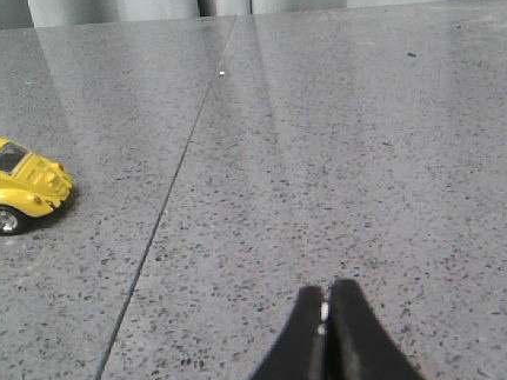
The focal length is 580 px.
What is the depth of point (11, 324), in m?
0.23
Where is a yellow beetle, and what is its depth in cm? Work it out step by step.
Location: (5, 185)
Opposite edges: (12, 142), (12, 233)
Apparent span = 233 - 142 = 91 px
Real span ≈ 4.7 cm
Depth = focal length · real span / apparent span = 580 · 4.7 / 91 = 30.0 cm
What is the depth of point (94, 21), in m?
0.69
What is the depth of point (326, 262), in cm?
25.0
